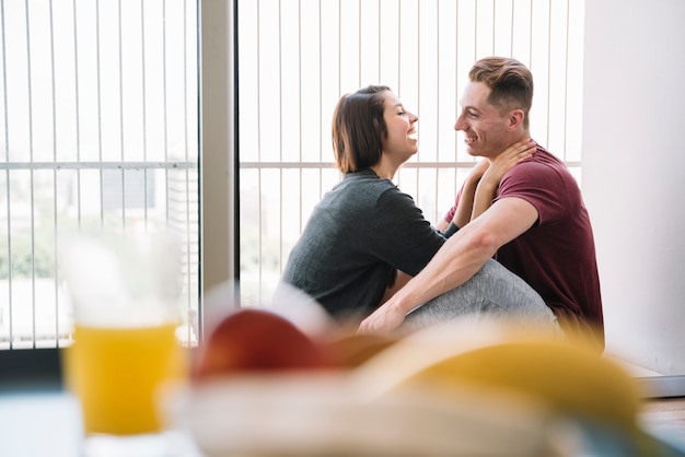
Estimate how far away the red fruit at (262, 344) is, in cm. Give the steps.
Edge pixels: (194, 372), (329, 360)
Physical size: about 5.8 cm
Size in the image = sqrt((329 - 194)^2 + (372 - 360)^2) = 136 px
Focal length: about 910 px
Depth = focal length * physical size / size in the image = 910 * 5.8 / 136 = 38.8 cm
